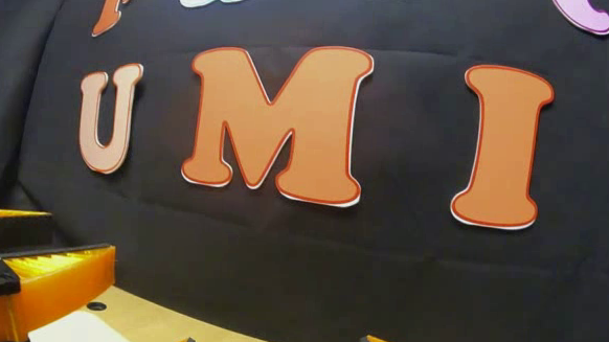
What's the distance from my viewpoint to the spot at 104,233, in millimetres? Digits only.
756
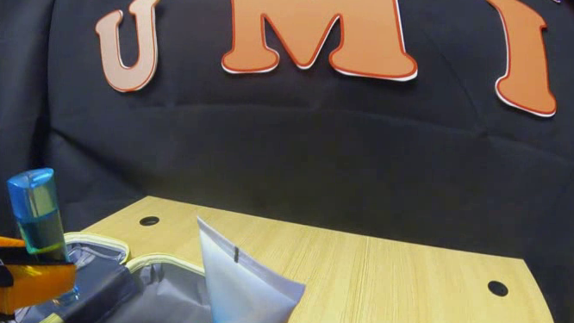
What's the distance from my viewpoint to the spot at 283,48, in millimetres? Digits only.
479
